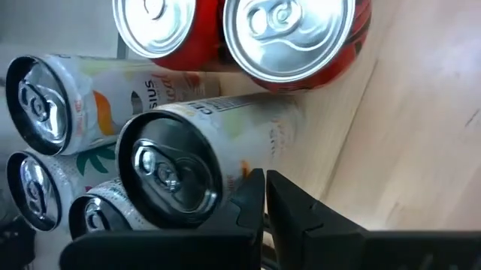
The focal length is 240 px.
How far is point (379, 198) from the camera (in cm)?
25.5
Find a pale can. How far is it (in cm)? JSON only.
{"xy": [192, 145], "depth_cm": 10.2}
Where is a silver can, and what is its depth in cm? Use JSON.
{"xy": [76, 94], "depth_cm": 12.1}
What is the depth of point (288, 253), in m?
0.07
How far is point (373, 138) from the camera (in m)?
0.24
